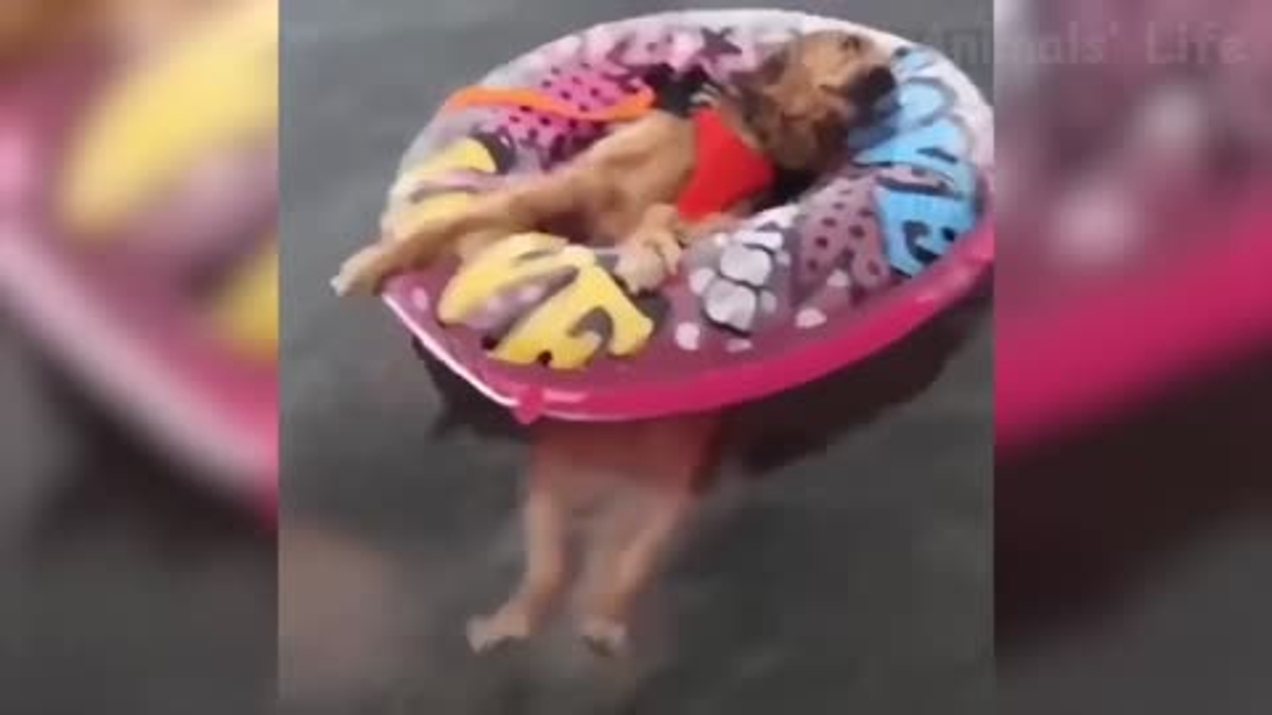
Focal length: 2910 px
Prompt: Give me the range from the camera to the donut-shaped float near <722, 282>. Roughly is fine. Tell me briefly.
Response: Approximately 3.5 meters.

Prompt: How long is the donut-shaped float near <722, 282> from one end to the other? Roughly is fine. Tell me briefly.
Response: Maybe 0.7 meters.

